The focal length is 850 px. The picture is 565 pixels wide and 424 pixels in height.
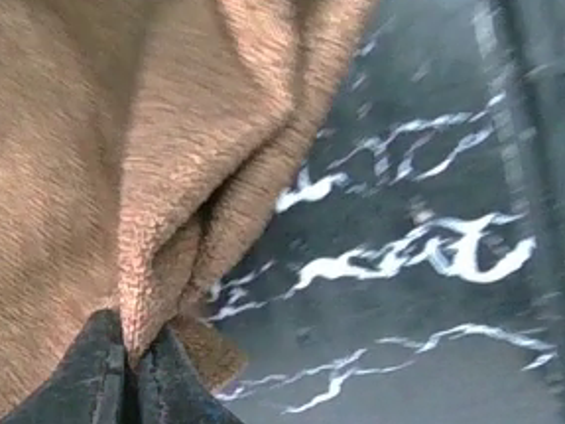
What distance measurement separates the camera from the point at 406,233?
0.354 metres

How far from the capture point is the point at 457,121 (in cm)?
34.1

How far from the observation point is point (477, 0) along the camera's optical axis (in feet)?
1.085

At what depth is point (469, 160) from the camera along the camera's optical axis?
34.4 centimetres

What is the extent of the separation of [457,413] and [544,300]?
5.9 centimetres

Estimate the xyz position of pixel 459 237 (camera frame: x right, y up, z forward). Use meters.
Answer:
(0.068, -0.010, 0.352)

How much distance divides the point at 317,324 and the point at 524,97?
4.75 inches

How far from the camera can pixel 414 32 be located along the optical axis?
33.5 centimetres

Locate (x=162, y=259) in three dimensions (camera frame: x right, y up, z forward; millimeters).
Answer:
(-19, -7, 129)

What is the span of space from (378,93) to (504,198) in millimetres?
63

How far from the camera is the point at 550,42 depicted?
0.334 meters

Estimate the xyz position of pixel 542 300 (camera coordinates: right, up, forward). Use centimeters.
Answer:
(10.0, -3.5, 35.4)

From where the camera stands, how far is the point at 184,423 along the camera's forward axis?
0.306 ft

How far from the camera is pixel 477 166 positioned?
1.132 ft

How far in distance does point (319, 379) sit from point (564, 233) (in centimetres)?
11.4

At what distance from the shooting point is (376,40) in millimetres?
337
